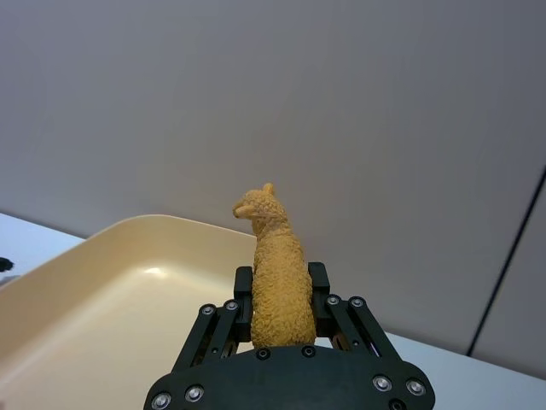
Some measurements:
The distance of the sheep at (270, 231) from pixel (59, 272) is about 296 mm.
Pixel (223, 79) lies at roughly 329 mm from the camera.
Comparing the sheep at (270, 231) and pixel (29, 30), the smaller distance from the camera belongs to the sheep at (270, 231).
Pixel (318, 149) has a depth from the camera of 323 mm.
